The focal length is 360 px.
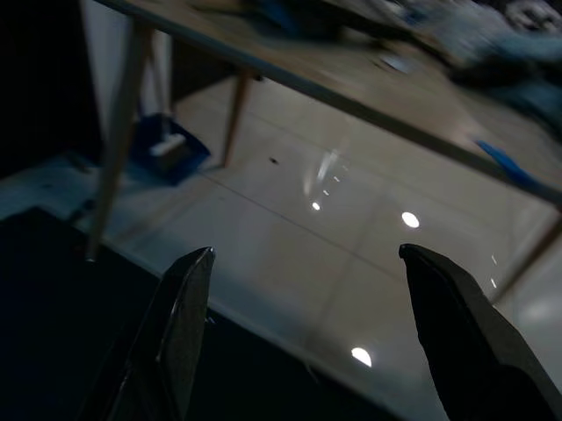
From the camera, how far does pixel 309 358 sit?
2.867 feet

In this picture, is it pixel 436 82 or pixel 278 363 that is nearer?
pixel 436 82

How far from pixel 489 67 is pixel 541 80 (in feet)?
0.21

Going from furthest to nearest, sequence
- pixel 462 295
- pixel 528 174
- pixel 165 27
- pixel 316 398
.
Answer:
pixel 316 398 > pixel 165 27 > pixel 528 174 > pixel 462 295

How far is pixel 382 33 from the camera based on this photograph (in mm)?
495

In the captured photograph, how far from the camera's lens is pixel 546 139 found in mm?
413

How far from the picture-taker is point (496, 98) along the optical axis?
469 mm

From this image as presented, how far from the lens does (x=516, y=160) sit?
0.35 m

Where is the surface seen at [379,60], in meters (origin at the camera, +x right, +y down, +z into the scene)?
(0.131, -0.198, 0.476)

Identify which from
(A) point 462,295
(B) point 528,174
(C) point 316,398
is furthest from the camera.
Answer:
(C) point 316,398

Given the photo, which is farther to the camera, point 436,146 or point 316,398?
point 316,398

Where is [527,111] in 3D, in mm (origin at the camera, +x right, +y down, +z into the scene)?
(313, -123, 454)

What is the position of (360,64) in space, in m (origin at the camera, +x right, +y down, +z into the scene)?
(0.099, -0.180, 0.445)

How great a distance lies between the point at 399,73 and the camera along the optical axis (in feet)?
1.49

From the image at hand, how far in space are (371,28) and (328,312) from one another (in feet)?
2.39

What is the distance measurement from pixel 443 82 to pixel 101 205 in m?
0.75

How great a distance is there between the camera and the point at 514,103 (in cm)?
46.3

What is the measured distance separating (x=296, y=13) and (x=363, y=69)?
0.12 m

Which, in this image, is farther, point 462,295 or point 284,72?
point 284,72

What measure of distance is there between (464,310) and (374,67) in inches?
17.03

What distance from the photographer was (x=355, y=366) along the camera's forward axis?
34.85 inches

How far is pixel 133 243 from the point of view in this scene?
3.342 feet

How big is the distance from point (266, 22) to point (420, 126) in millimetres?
269
